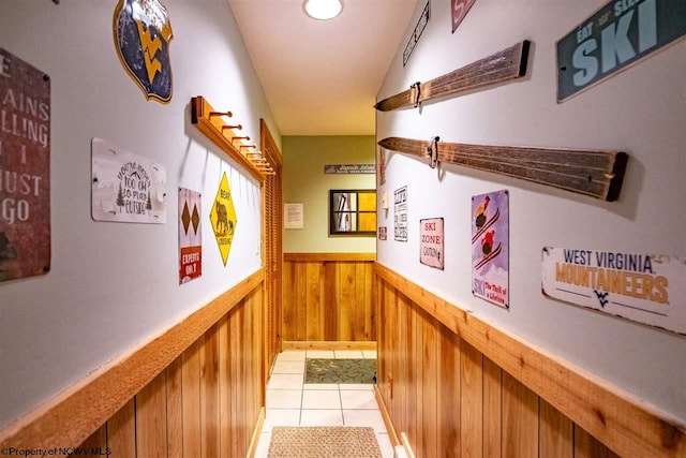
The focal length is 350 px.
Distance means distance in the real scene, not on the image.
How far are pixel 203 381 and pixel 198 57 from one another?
114 centimetres

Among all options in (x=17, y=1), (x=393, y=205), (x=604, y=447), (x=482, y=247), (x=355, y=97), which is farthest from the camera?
(x=355, y=97)

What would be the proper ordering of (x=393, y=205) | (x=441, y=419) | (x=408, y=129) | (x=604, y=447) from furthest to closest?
(x=393, y=205)
(x=408, y=129)
(x=441, y=419)
(x=604, y=447)

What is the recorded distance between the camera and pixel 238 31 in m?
1.83

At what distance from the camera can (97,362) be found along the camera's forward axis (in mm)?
656

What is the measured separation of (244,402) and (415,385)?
919 mm

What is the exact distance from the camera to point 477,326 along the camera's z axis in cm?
102

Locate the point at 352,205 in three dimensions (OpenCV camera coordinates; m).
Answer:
(0.10, -0.27, 3.94)

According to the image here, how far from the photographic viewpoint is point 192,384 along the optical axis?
1135 mm

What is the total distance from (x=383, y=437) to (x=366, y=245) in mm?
2039

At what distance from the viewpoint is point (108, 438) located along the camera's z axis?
69cm

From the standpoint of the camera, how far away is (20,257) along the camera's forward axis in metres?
0.49

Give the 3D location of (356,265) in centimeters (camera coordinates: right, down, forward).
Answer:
(15, 41, 394)

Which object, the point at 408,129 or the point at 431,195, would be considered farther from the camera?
the point at 408,129

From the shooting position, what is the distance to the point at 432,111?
4.74 feet

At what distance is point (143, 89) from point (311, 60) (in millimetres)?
1597

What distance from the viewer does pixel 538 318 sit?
0.79 metres

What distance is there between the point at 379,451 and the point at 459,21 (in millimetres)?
2265

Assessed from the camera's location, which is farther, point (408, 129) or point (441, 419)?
point (408, 129)

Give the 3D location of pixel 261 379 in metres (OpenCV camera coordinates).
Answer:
(-0.56, 1.02, 2.38)

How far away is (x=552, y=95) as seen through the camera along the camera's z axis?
741 mm

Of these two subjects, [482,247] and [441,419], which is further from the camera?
[441,419]

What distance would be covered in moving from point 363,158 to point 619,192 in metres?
3.47
